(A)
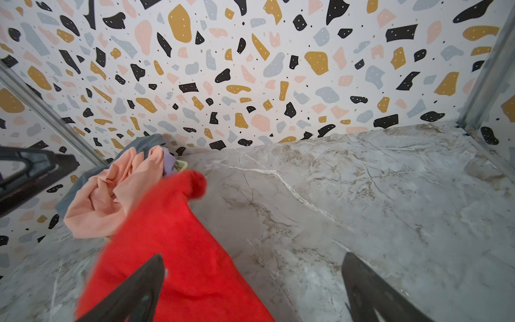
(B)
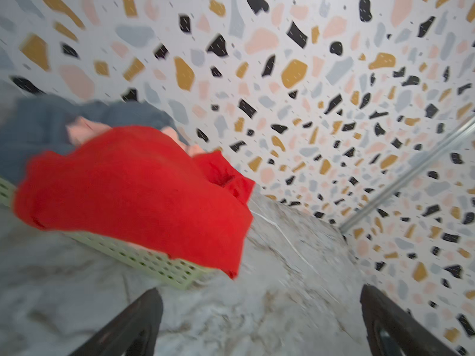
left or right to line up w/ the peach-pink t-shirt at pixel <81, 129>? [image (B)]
left

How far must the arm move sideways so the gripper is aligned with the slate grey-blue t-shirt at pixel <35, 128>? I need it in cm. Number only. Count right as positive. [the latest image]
-26.6

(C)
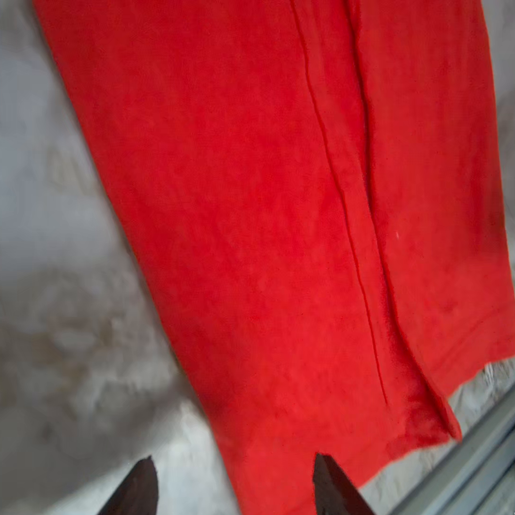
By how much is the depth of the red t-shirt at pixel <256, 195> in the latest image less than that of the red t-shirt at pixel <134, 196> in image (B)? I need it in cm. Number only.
8.7

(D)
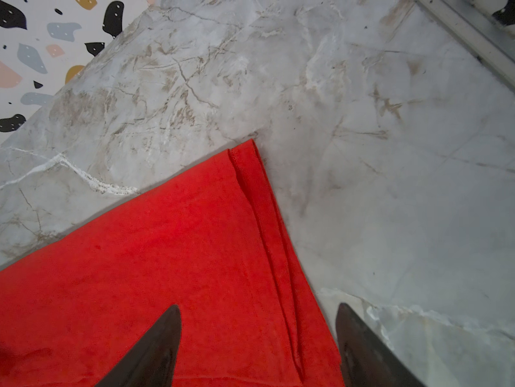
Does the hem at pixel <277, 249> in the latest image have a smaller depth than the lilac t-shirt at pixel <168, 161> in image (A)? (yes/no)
Yes.

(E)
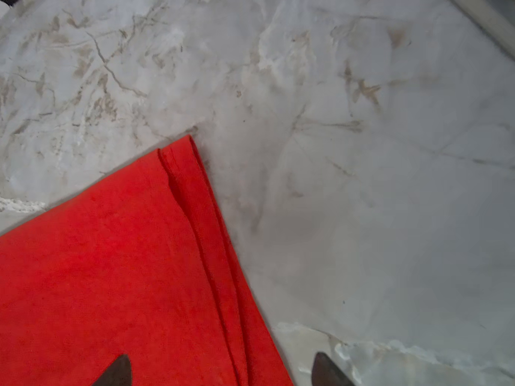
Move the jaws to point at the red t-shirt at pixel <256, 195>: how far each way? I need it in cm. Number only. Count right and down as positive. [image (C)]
(0.9, -6.2)

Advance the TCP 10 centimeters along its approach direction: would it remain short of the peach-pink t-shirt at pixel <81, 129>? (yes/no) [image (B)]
Yes.

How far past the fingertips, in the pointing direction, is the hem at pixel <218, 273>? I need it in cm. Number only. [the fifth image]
6.4

